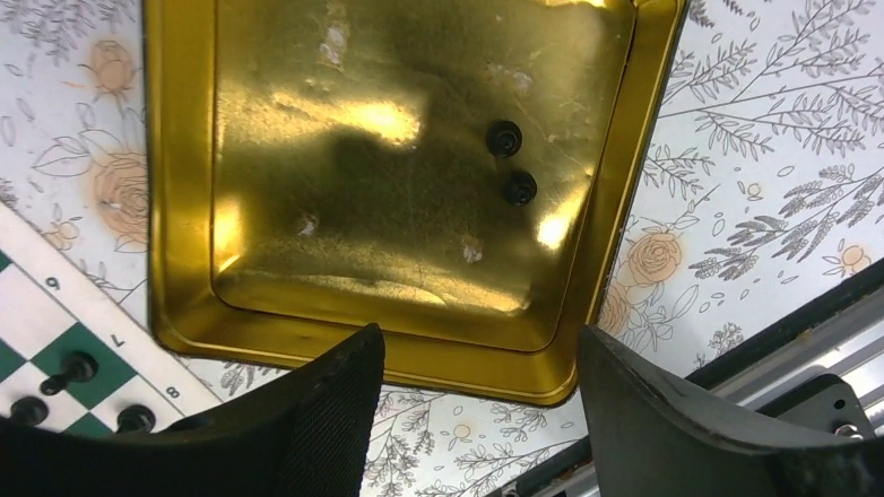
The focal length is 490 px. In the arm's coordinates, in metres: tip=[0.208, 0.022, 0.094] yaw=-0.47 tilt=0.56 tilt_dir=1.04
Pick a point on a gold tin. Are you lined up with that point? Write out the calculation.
Gold tin: at (337, 223)
Where the gripper would land: (475, 256)
Error right in the image ≈ -0.064 m
Error up in the image ≈ 0.017 m
Image right, in the arm's axes = (cos(yaw), sin(yaw)) = (cos(-0.47), sin(-0.47)) = (0.892, -0.453)
Image up, in the arm's axes = (-sin(yaw), cos(yaw)) = (0.453, 0.892)
Move = error right · image right + error up · image up = -0.064 · (0.892, -0.453) + 0.017 · (0.453, 0.892) = (-0.049, 0.044) m
Target = tip + move = (0.208, 0.022) + (-0.049, 0.044) = (0.159, 0.066) m
Distance to move = √((-0.049)² + 0.044²) = 0.066 m
Lined up (within 0.02 m)? 0.066 ≥ 0.02, so no
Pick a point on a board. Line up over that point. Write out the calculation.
Board: at (65, 322)
Where the gripper would land: (475, 256)
Error right in the image ≈ -0.201 m
Error up in the image ≈ -0.030 m
Image right, in the arm's axes = (cos(yaw), sin(yaw)) = (cos(-0.47), sin(-0.47)) = (0.892, -0.453)
Image up, in the arm's axes = (-sin(yaw), cos(yaw)) = (0.453, 0.892)
Move = error right · image right + error up · image up = -0.201 · (0.892, -0.453) + (-0.030) · (0.453, 0.892) = (-0.193, 0.064) m
Target = tip + move = (0.208, 0.022) + (-0.193, 0.064) = (0.015, 0.086) m
Distance to move = √((-0.193)² + 0.064²) = 0.203 m
Lined up already (within 0.02 m)? 0.203 ≥ 0.02, so no
